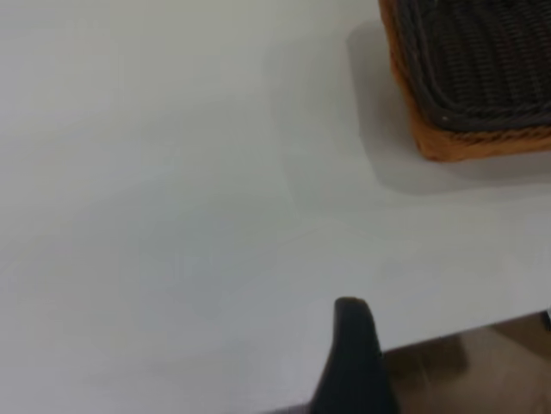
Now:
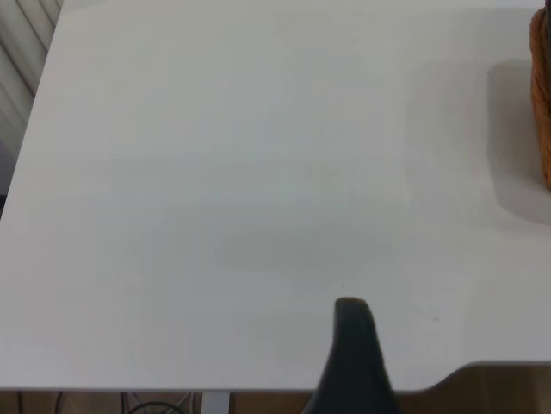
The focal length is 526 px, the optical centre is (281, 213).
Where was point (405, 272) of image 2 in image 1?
[301, 276]
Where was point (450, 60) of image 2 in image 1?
[306, 34]
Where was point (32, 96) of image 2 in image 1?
out of view
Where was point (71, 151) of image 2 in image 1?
out of view
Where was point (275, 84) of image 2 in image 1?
[123, 92]
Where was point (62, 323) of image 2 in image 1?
out of view
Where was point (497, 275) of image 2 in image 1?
[389, 259]
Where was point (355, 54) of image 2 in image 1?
[205, 43]
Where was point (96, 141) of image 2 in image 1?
out of view
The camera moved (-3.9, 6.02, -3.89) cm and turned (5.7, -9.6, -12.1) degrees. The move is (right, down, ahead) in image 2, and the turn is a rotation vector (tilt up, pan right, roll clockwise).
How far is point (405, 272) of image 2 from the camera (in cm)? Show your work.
Same point in image 1: (301, 276)
Lens distortion: small
Corrected for the turn = (301, 276) rotated by (-5.7, 9.6, 12.1) degrees = (371, 344)
Parallax in y = 344 − 272 = 72 px
Pixels from centre = 344 − 213 = 131 px
Depth = (focal length × move down − pixels from centre × move ahead) ÷ parallax = (526 × 6.02 − 131 × (-3.89)) ÷ 72 = (3166.52 − (-509.59)) ÷ 72 = 3676.11 ÷ 72 = 51.1 cm
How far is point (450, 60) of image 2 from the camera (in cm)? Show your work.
Same point in image 1: (306, 34)
Lens distortion: small
Corrected for the turn = (306, 34) rotated by (-5.7, 9.6, 12.1) degrees = (425, 105)
Parallax in y = 105 − 60 = 45 px
Pixels from centre = 105 − 213 = -108 px
Depth = (focal length × move down − pixels from centre × move ahead) ÷ parallax = (526 × 6.02 − (-108) × (-3.89)) ÷ 45 = (3166.52 − 420.12) ÷ 45 = 2746.4 ÷ 45 = 61.0 cm
